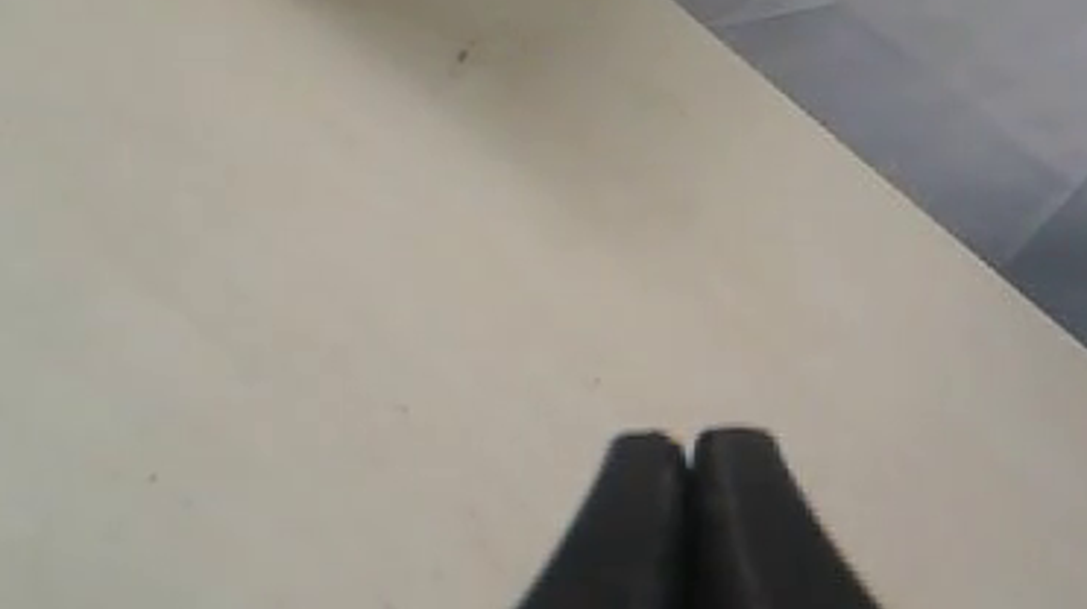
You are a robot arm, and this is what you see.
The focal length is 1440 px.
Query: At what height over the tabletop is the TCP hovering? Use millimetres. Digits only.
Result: 189
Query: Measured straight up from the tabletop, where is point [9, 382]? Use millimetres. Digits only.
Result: 0
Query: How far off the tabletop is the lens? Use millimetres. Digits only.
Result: 263
